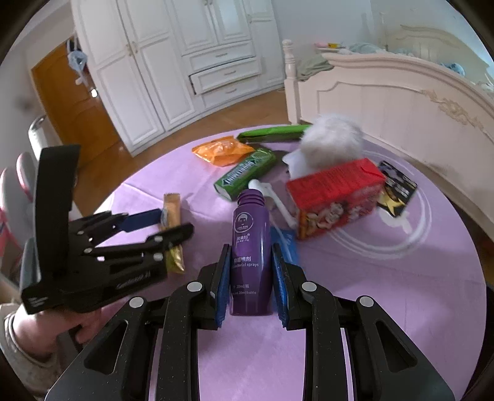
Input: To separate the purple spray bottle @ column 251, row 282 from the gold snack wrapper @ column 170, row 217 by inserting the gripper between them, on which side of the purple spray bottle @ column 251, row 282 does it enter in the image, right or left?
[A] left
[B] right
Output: A
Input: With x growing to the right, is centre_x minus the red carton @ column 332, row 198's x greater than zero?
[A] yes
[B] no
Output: B
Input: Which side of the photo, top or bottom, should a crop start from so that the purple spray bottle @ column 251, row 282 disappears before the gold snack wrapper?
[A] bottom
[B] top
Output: A
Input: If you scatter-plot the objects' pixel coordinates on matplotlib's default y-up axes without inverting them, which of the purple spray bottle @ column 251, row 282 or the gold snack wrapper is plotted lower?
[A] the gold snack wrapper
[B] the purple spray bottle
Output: A
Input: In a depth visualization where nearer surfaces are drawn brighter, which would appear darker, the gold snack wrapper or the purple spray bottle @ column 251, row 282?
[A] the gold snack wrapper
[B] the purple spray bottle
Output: A
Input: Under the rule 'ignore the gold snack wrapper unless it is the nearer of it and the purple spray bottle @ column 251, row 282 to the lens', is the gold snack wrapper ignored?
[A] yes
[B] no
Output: A
